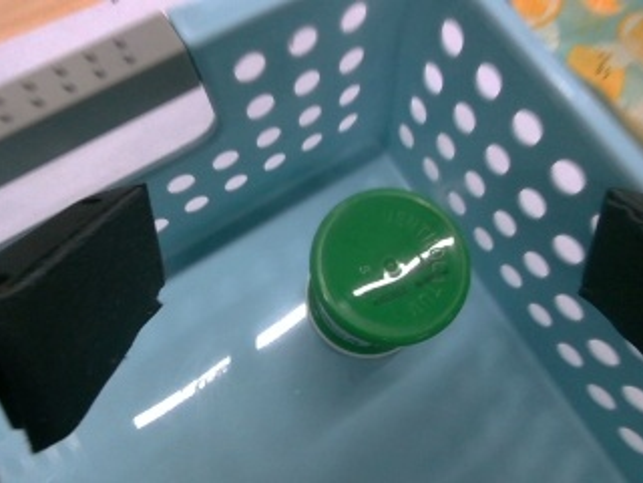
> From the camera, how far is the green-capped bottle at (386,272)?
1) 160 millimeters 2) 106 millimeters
2)
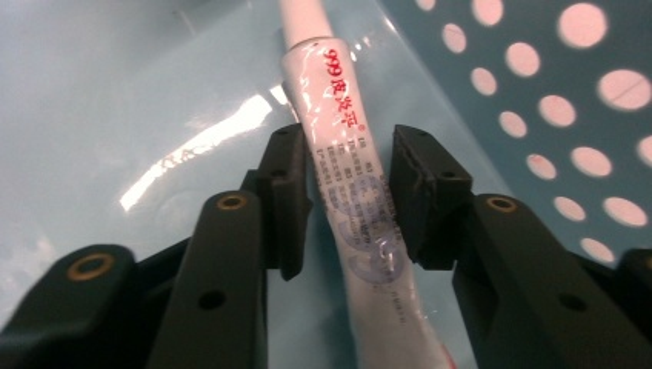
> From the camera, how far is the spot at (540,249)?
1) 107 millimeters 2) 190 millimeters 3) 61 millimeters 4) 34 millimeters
3)
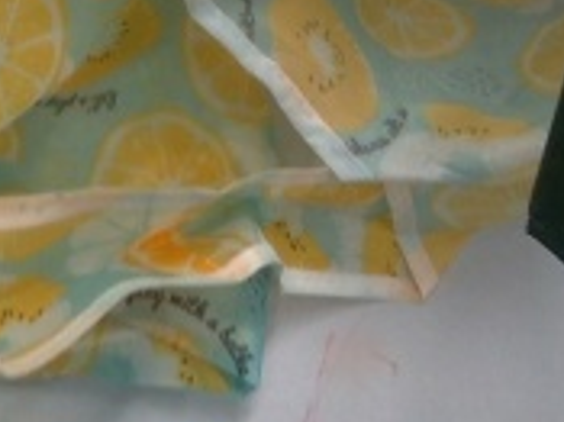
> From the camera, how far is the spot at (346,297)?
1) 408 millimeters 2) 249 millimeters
2)
